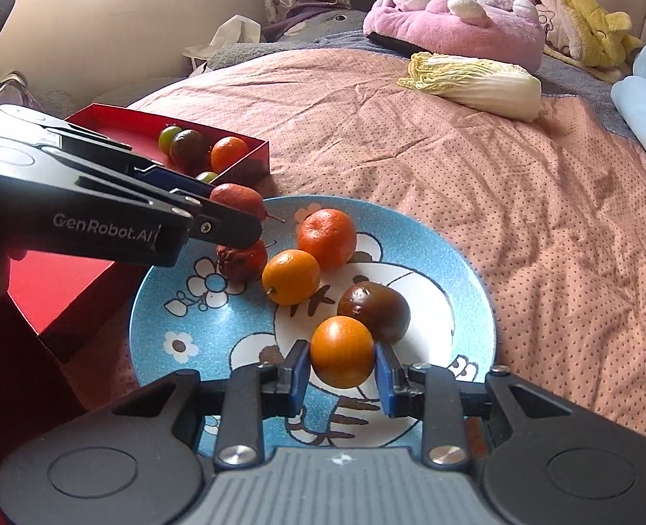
Point <357, 440> has a depth from the camera of 0.154 metres.
The depth of point <510, 478> is 0.045 metres.
From the lens, point <446, 243> is about 0.225 metres away.
Of point <523, 298> and point <164, 56>, the more distant from the viewpoint is point <164, 56>.
The camera sees point <114, 380> at a depth of 0.174 metres.
Point <272, 309> lies at roughly 0.216 metres from the camera.
